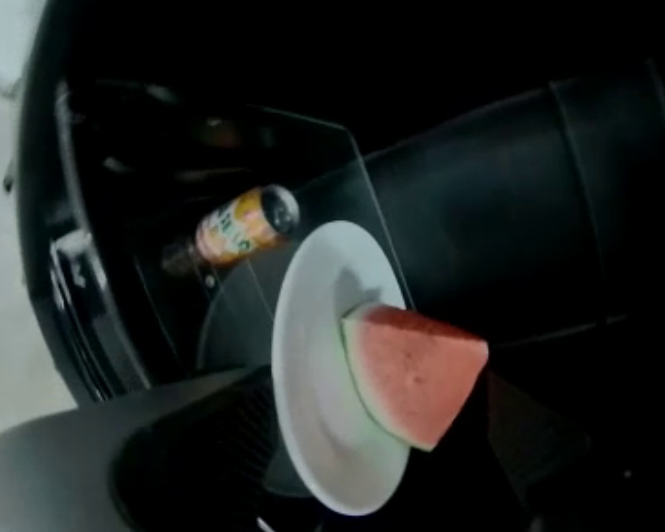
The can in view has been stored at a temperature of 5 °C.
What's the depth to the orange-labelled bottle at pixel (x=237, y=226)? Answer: Roughly 28.2 cm from the viewpoint.
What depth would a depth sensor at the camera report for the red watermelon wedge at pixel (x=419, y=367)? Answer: It's 11.4 cm away.
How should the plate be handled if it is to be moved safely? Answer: It should be gripped firmly by the rim and kept level so that nothing slides off.
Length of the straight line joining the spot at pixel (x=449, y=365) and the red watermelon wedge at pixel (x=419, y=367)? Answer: I get 1.3 cm.
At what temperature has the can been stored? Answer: The can has been stored at 5 °C.
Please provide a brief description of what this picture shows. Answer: The picture shows a white plate with a wedge of watermelon and a colourful drinks can against dark, glossy surroundings.
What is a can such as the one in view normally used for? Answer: It is normally used for holding a beverage.
